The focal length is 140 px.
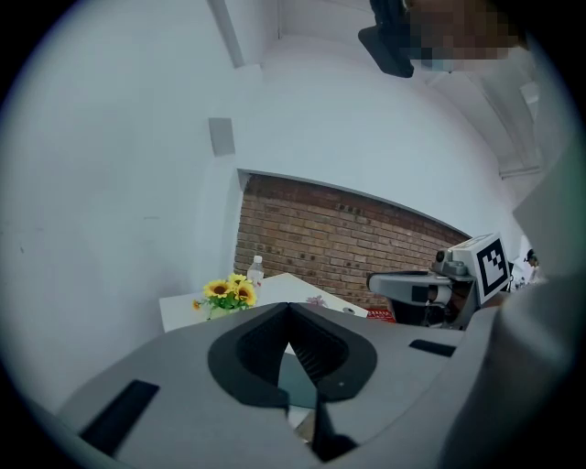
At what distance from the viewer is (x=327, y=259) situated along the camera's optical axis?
101.9 cm

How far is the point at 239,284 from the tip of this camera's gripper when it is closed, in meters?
0.389

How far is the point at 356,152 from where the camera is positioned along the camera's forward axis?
0.784m

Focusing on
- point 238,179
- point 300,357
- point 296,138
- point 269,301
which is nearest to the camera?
point 300,357

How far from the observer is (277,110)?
2.432 feet

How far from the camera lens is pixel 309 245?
100.9 cm

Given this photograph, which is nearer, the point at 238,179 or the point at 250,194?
the point at 238,179

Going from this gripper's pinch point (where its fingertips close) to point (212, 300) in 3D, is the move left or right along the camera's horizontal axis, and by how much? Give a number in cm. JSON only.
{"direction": "left", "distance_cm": 25.7}

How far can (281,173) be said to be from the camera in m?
0.803

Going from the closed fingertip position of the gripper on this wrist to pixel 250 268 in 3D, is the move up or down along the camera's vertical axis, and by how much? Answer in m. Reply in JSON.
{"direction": "down", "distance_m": 0.085}

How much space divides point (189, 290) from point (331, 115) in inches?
57.67

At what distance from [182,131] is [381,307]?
73.33 inches

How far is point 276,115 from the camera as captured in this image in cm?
74.6

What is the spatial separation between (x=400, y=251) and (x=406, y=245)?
8.4cm

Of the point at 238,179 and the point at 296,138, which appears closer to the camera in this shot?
the point at 296,138

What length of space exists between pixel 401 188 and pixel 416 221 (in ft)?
1.492

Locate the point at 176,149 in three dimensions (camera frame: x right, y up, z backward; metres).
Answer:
(-0.512, 0.372, -0.444)

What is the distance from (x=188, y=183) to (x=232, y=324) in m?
0.784

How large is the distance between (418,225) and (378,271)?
600 millimetres

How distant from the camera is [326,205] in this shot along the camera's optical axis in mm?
985

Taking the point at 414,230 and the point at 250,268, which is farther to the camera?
the point at 414,230

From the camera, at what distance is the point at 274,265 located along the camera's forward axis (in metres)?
1.018

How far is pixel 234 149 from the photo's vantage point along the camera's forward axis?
725 mm

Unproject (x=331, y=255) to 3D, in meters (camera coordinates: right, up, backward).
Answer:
(0.301, -0.162, -1.016)

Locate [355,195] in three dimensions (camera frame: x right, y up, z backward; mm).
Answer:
(485, 293, -979)

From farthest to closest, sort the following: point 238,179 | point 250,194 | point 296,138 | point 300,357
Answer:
point 250,194 → point 238,179 → point 296,138 → point 300,357

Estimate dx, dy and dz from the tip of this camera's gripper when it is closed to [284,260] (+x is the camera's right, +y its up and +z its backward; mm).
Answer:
(-67, -147, -907)
